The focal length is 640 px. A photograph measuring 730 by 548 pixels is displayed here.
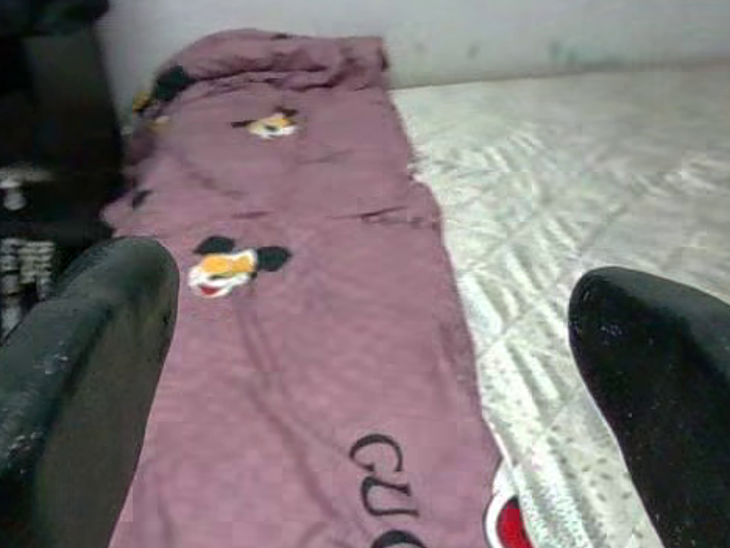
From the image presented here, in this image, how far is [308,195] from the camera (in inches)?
34.58

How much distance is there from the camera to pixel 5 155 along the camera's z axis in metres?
0.968

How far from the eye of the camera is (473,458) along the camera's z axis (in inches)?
19.36

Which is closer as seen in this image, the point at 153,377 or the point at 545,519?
the point at 153,377

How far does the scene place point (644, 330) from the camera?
0.276 ft

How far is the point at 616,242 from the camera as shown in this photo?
0.800 metres

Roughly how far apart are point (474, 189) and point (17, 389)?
90.5 centimetres

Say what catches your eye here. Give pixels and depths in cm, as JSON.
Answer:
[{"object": "mauve blanket", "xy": [301, 341], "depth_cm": 62.4}]

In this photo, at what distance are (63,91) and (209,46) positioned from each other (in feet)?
1.030

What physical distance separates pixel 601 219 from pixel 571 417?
36.8 cm

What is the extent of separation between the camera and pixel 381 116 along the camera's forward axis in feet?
3.693

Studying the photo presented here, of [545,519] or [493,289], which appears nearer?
[545,519]

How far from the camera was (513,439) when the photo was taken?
1.791 ft

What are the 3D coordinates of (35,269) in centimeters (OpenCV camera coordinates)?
(-52.3, -0.7, 98.4)

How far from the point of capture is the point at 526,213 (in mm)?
869

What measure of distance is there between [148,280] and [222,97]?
46.10 inches

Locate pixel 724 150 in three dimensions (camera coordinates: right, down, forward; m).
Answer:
(0.568, -0.196, 1.022)

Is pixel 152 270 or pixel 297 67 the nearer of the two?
pixel 152 270
